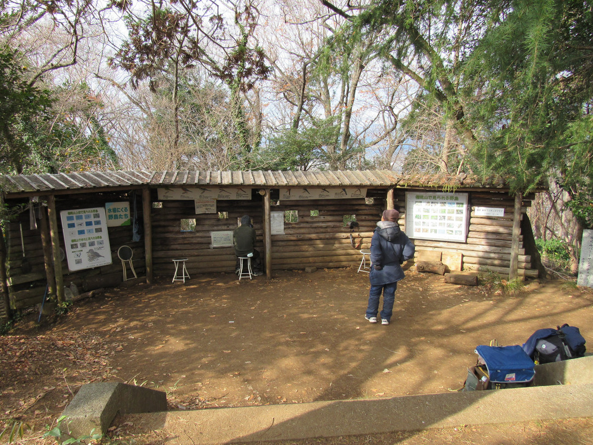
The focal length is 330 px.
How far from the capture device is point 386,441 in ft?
7.51

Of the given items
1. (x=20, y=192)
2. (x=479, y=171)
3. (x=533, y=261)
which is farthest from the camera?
(x=533, y=261)

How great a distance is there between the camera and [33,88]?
18.4 feet

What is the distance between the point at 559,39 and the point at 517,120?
114 cm

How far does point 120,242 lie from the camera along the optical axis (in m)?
8.68

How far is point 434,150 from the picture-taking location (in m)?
13.7

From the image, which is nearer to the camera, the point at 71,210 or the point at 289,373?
the point at 289,373

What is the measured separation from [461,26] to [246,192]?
20.1ft

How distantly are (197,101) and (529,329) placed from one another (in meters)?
15.8

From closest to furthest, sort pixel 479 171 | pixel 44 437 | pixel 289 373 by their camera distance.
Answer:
pixel 44 437 → pixel 289 373 → pixel 479 171

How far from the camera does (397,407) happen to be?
8.34ft

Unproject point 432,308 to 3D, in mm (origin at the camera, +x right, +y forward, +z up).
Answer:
(2899, 7105, -1838)

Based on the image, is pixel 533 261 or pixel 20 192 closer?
pixel 20 192

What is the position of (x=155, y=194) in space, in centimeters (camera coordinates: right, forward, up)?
(-377, 889, 74)

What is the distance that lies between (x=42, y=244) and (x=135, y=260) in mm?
2367

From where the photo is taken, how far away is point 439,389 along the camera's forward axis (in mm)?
4186

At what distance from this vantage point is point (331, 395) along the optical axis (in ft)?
13.3

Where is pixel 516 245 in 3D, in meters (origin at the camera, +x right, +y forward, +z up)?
(5.40, 8.19, -0.57)

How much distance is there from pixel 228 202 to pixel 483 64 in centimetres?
689

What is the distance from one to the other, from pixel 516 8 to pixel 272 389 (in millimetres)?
5756

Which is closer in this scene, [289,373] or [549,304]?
[289,373]

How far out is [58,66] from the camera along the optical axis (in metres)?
9.40

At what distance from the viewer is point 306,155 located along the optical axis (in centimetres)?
1705
